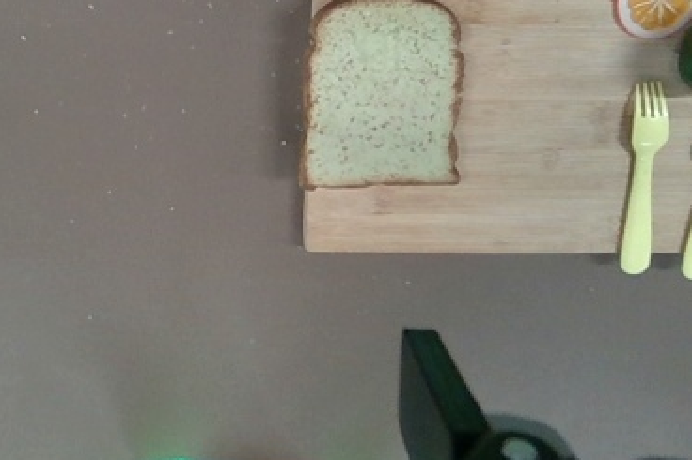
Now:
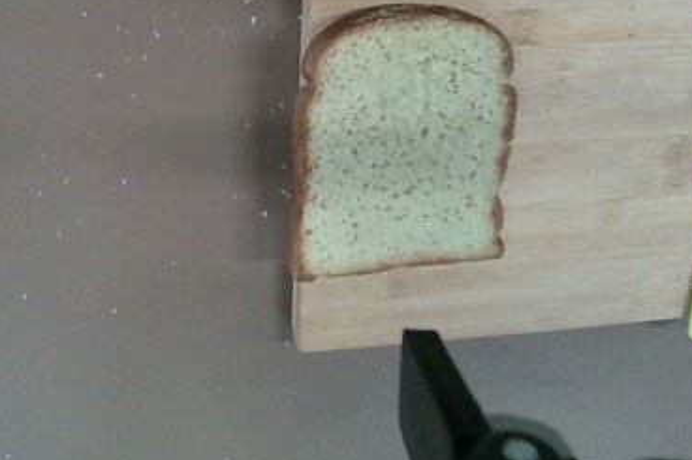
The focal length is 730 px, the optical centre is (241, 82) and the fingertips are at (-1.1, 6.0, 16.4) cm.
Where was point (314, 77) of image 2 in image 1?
[315, 37]
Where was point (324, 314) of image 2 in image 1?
[325, 222]
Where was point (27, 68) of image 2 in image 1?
[120, 25]
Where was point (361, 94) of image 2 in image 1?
[349, 51]
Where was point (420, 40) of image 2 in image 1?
[390, 14]
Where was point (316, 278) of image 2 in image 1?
[316, 188]
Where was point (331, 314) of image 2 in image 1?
[331, 223]
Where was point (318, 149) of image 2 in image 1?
[318, 89]
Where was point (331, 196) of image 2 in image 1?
[327, 125]
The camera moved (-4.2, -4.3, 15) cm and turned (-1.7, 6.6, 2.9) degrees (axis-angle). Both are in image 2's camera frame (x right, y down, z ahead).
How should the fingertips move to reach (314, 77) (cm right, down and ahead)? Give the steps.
Same point in image 1: (315, 37)
Lens distortion: small
With the camera's turn undone = (315, 37) rotated by (1.7, -6.6, -2.9) degrees = (228, 14)
Disparity in x = 228 - 314 = -86 px
Pixels from centre = 228 - 241 = -13 px
Depth = (focal length * move right - pixels from centre * move ahead) / disparity = (730 * (-4.2) - (-13) * 15) / (-86) = (-3066 - (-195)) / (-86) = -2871 / (-86) = 33.4 cm
Right of the camera = (x - centre x) * depth / focal length = (314 - 241) * 33.4 / 730 = 3.3 cm
Down from the camera = (y - centre y) * depth / focal length = (77 - 82) * 33.4 / 730 = -0.2 cm
Offset = (right, down, depth) - fingertips = (3.3, -0.2, 33.4) - (-1.1, 6.0, 16.4) = (4.4, -6.2, 17.0) cm
Between the fingers? no
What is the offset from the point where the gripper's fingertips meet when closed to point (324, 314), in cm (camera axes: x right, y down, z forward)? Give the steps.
Same point in image 1: (325, 222)
Lens distortion: small
With the camera's turn undone = (325, 222) rotated by (1.7, -6.6, -2.9) degrees = (247, 196)
Disparity in y = 196 - 314 = -118 px
Pixels from centre = 196 - 82 = 114 px
Depth = (focal length * move down - pixels from centre * move ahead) / disparity = (730 * (-4.3) - 114 * 15) / (-118) = (-3139 - 1710) / (-118) = -4849 / (-118) = 41.1 cm
Right of the camera = (x - centre x) * depth / focal length = (324 - 241) * 41.1 / 730 = 4.7 cm
Down from the camera = (y - centre y) * depth / focal length = (314 - 82) * 41.1 / 730 = 13.1 cm
Offset = (right, down, depth) - fingertips = (4.7, 13.1, 41.1) - (-1.1, 6.0, 16.4) = (5.8, 7.1, 24.7) cm
Between the fingers? no
